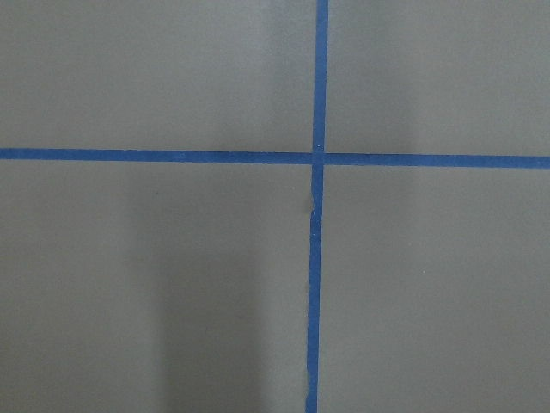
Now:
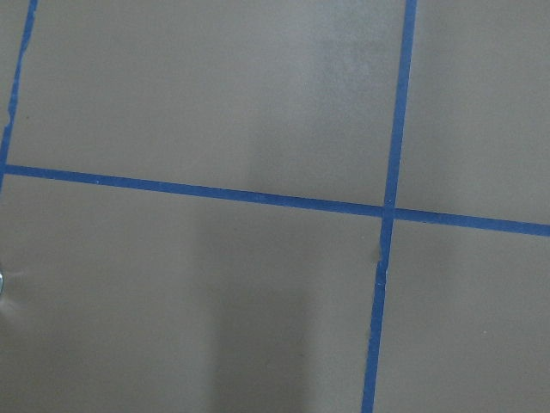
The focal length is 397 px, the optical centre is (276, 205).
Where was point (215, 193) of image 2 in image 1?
[130, 155]
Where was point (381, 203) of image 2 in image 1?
[310, 149]
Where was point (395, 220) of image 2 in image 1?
[326, 166]
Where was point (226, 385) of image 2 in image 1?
[165, 357]
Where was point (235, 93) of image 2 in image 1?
[140, 42]
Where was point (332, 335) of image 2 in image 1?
[270, 294]
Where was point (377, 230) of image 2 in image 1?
[308, 178]
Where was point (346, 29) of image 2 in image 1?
out of view
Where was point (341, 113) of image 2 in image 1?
[259, 54]
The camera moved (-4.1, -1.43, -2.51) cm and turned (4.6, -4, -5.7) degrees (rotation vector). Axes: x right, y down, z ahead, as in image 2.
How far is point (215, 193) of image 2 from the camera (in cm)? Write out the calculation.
Match in image 1: (130, 155)
Lens distortion: small
With the camera's turn undone = (130, 155) rotated by (-4.6, 4, 5.7) degrees = (166, 175)
Shift in x = 166 - 215 = -49 px
Pixels from centre = 166 - 276 = -110 px
Depth = (focal length × move right - pixels from centre × move ahead) / shift = (397 × (-4.1) - (-110) × (-2.51)) / (-49) = (-1627.7 - 276.1) / (-49) = -1903.8 / (-49) = 38.9 cm
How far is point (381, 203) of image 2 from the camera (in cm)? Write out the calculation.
Match in image 1: (310, 149)
Lens distortion: small
With the camera's turn undone = (310, 149) rotated by (-4.6, 4, 5.7) degrees = (342, 186)
Shift in x = 342 - 381 = -39 px
Pixels from centre = 342 - 276 = 66 px
Depth = (focal length × move right - pixels from centre × move ahead) / shift = (397 × (-4.1) - 66 × (-2.51)) / (-39) = (-1627.7 - (-165.66)) / (-39) = -1462.04 / (-39) = 37.5 cm
